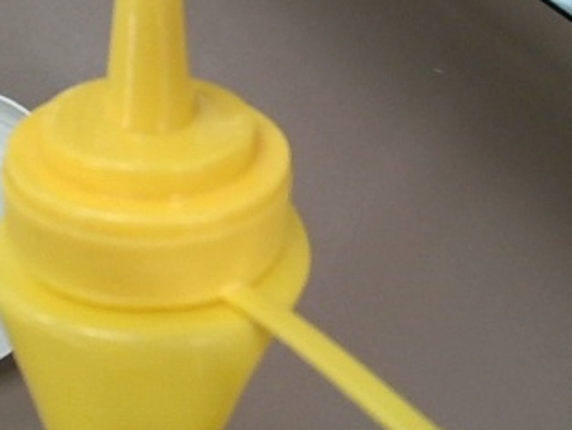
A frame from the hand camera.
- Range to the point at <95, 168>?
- 89 mm.
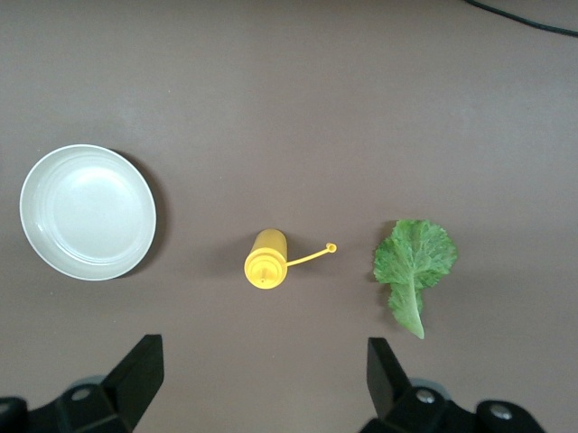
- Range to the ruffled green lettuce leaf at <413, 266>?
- 504 mm.
